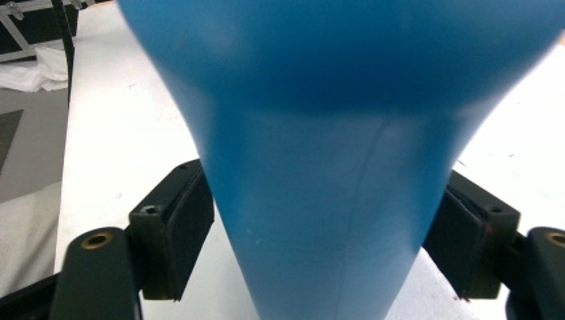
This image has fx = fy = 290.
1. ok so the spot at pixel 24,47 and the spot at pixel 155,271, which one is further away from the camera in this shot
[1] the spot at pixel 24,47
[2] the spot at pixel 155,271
1
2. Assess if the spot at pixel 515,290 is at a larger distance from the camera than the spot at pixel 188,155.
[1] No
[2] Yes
1
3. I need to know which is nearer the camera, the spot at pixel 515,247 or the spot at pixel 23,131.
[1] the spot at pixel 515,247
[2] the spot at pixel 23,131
1
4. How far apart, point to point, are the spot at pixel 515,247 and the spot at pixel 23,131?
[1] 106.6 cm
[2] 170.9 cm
2
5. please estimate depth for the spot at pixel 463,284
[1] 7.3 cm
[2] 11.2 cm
1
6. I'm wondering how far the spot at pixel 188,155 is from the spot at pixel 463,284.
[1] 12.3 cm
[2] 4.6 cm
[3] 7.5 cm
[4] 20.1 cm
4
